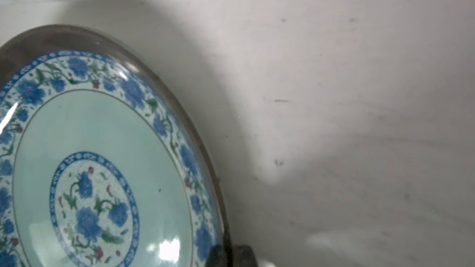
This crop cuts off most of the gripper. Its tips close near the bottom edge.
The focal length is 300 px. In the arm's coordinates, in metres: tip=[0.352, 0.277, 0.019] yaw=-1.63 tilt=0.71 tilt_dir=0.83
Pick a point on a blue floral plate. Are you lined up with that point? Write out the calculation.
Blue floral plate: at (88, 202)
Spot straight below the gripper: (231, 257)
Gap right in the image ≈ -0.072 m
Gap up in the image ≈ 0.002 m
Image right, in the arm's axes = (cos(yaw), sin(yaw)) = (cos(-1.63), sin(-1.63)) = (-0.059, -0.998)
Image up, in the arm's axes = (-sin(yaw), cos(yaw)) = (0.998, -0.059)
Move = gap right · image right + gap up · image up = -0.072 · (-0.059, -0.998) + 0.002 · (0.998, -0.059) = (0.006, 0.072) m
Target = tip + move = (0.352, 0.277) + (0.006, 0.072) = (0.358, 0.349) m
Length of the move = √(0.006² + 0.072²) = 0.072 m
Lined up (within 0.02 m)? 0.072 ≥ 0.02, so no
